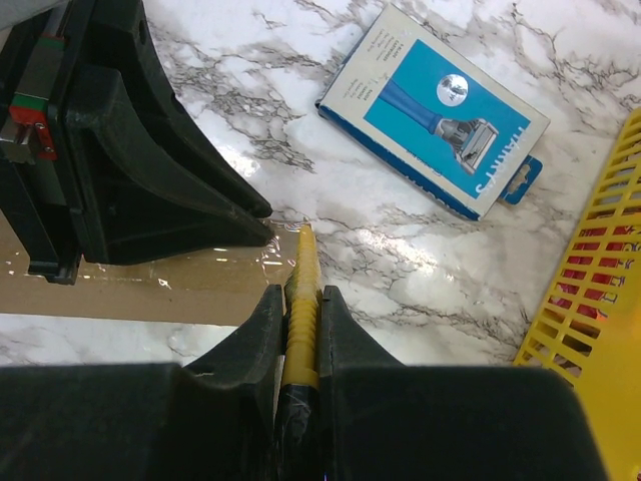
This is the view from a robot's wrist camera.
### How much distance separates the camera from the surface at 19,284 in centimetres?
20.4

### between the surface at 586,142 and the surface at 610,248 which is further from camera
surface at 586,142

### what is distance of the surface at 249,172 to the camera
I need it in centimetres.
39.5

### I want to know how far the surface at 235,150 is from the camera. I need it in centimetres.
39.4

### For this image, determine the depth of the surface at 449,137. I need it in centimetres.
37.2

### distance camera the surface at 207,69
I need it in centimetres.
38.9

